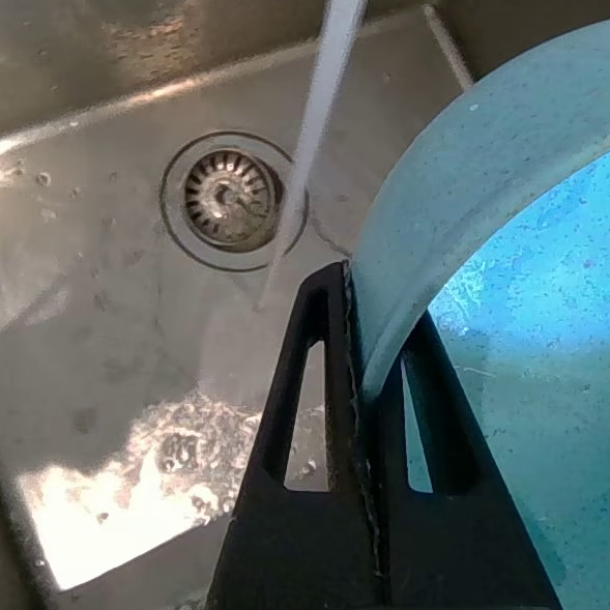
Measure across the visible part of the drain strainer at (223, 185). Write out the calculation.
Real size ≈ 10.7 cm
Edges: (208, 264), (234, 133)
Size in pixels = sqrt((234 - 208)^2 + (264 - 133)^2) = 134 px
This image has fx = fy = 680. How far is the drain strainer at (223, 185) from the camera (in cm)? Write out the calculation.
Depth = focal length * real size / size in pixels = 680 * 10.7 / 134 = 54.3 cm
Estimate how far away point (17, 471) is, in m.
0.456
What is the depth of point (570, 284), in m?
0.159
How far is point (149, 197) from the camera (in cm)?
51.1
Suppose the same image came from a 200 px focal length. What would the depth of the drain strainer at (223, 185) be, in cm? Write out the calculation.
Depth = focal length * real size / size in pixels = 200 * 10.7 / 134 = 16.0 cm
